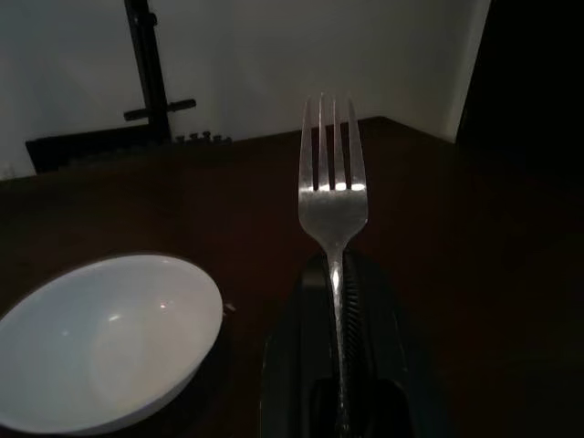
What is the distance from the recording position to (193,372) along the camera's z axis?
0.238 meters

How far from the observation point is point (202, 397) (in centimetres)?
24.1

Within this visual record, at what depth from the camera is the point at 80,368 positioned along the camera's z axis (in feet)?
0.848

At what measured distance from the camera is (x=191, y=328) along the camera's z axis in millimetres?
282

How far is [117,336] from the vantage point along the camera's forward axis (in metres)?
0.284

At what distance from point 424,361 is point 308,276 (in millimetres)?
31

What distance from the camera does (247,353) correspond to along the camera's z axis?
0.272 m

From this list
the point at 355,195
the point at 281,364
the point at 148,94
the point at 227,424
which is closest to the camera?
the point at 281,364

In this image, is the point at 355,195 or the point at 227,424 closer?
the point at 355,195

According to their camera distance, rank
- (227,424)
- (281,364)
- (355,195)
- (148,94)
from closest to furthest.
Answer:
(281,364), (355,195), (227,424), (148,94)

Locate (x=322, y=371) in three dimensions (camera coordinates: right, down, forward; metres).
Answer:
(0.005, 0.029, 0.067)

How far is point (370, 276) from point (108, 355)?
9.85 inches

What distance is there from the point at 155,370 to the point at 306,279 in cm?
21.7

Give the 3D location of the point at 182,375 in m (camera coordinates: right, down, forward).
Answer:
(-0.069, 0.101, 0.231)

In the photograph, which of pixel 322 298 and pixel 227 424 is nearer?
pixel 322 298

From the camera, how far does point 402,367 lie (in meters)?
0.069

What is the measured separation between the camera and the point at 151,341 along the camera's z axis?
280 mm

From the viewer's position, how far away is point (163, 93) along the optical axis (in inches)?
34.73

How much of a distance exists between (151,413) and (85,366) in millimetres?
74

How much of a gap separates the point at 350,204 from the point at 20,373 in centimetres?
26.1

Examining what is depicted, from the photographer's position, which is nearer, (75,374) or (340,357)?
(340,357)

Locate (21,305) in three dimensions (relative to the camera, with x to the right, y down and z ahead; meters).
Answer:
(-0.193, 0.065, 0.263)

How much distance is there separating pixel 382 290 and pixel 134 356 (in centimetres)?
24.2
